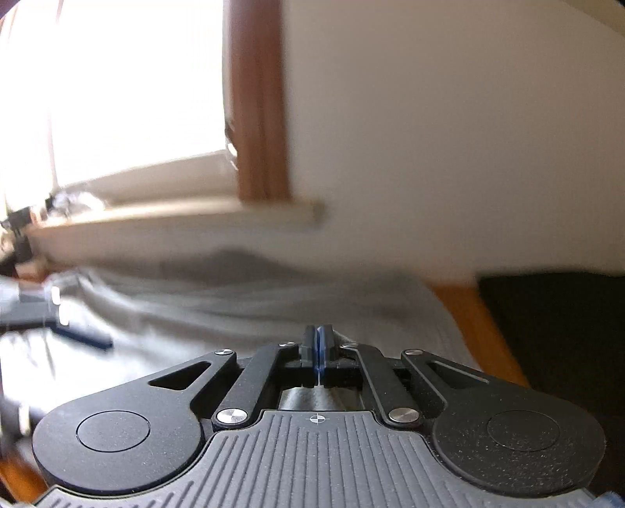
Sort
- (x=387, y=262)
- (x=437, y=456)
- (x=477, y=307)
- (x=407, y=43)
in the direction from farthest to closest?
(x=387, y=262) → (x=477, y=307) → (x=407, y=43) → (x=437, y=456)

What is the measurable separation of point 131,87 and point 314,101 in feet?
1.557

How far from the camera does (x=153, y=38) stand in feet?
1.368

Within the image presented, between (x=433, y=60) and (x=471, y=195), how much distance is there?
0.176 m

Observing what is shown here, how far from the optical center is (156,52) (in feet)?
1.427

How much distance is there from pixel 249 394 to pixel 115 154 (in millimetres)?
716

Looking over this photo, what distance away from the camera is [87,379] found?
0.218m

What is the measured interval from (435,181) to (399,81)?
0.130m

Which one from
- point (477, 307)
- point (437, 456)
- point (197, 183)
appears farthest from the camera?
point (197, 183)

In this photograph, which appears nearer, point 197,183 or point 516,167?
point 516,167

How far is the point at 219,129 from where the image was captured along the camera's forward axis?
0.494 meters

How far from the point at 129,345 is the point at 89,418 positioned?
292 mm

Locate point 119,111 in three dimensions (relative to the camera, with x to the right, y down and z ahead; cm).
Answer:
(-45.2, -33.5, 49.7)

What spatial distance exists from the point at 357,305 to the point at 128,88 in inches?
25.70

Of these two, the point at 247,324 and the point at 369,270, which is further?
the point at 369,270

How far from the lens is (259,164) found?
0.359 m

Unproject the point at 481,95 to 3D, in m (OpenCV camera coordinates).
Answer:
(0.199, -0.198, 0.276)

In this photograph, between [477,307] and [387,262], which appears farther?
[387,262]

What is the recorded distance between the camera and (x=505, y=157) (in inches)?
11.80

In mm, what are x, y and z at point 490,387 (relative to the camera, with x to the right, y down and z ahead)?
(45, 33, 61)

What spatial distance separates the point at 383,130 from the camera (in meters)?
0.320

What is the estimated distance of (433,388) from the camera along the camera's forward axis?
66 mm

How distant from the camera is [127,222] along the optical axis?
0.408 m
